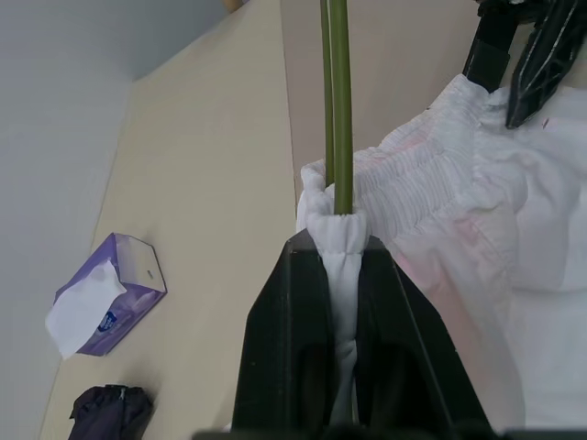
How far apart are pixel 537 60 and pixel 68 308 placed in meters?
0.482

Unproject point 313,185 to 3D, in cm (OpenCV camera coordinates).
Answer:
(0.5, -0.8, 8.7)

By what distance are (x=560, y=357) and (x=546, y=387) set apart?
0.055ft

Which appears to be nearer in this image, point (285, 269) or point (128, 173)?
point (285, 269)

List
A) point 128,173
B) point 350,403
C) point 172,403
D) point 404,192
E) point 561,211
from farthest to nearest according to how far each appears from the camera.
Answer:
point 128,173 > point 172,403 > point 561,211 > point 404,192 > point 350,403

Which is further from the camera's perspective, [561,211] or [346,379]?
[561,211]

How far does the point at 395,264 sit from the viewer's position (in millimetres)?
71

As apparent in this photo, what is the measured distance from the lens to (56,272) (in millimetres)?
513

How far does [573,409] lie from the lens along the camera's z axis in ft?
0.549

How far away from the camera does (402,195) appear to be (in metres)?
0.135

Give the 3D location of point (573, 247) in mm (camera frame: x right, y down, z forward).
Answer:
(145, 14, 185)

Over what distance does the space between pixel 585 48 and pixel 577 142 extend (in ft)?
0.359

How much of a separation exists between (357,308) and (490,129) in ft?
0.626

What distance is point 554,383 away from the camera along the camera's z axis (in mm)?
175

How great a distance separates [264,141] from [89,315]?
0.279 m

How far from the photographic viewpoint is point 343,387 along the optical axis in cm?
6.7

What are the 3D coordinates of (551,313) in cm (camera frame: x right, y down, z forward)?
(13.3, 4.7, 18.3)

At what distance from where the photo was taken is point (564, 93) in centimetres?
22.6

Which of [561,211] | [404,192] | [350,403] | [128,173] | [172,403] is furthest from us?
[128,173]

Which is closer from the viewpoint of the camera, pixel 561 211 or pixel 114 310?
pixel 561 211

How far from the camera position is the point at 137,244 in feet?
1.511

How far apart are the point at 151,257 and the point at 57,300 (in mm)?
115

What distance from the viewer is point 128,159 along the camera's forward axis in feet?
2.114
